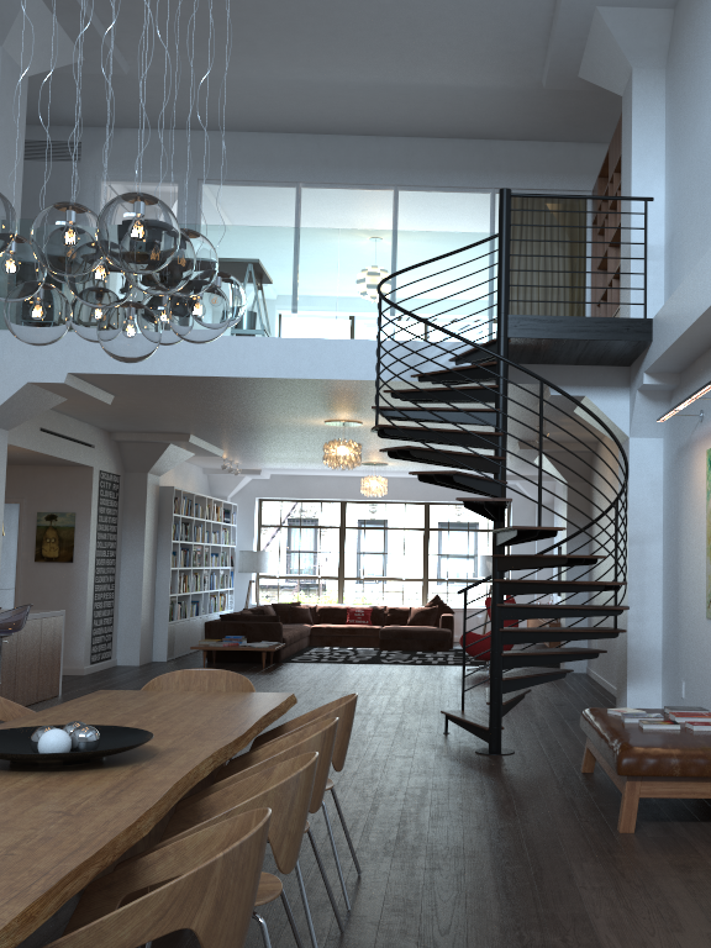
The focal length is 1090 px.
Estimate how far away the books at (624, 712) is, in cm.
716.0
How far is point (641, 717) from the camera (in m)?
6.824
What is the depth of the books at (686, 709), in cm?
721.4
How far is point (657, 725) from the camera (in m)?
6.565
